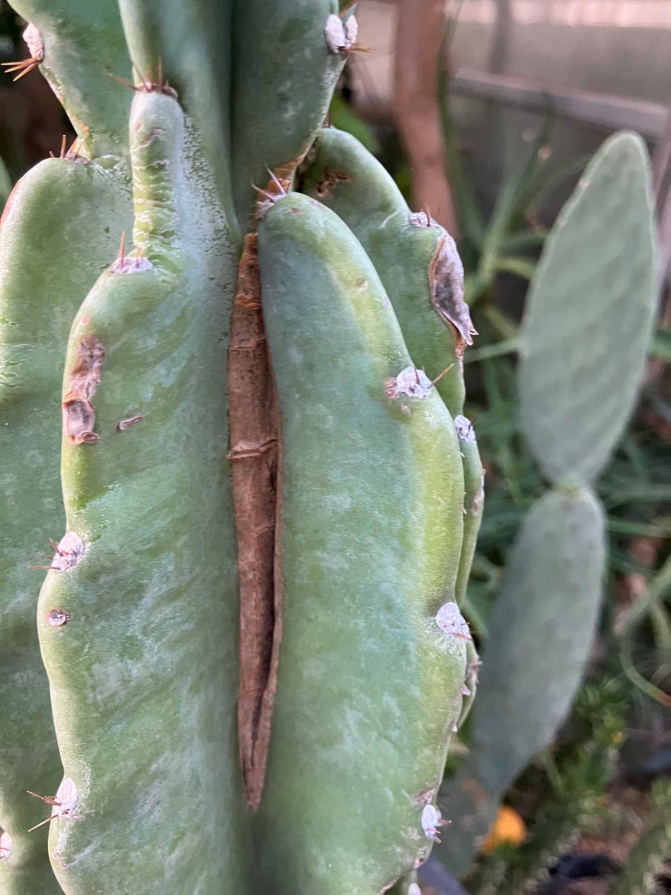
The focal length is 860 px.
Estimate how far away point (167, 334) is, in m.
0.170
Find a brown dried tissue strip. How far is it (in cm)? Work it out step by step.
Pixel: (255, 506)
Edges: (255, 806), (277, 170)
Apparent size = sqrt((277 - 255)^2 + (806 - 170)^2) = 636 px
True size: about 14.9 cm
Distance = focal length * true size / apparent size = 860 * 14.9 / 636 = 20.1 cm
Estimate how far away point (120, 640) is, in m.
0.174
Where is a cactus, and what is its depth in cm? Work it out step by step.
Pixel: (572, 455)
Edges: (459, 874), (625, 133)
Apparent size = sqrt((625 - 459)^2 + (874 - 133)^2) = 759 px
True size: about 31.4 cm
Distance = focal length * true size / apparent size = 860 * 31.4 / 759 = 35.6 cm
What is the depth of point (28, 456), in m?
0.193
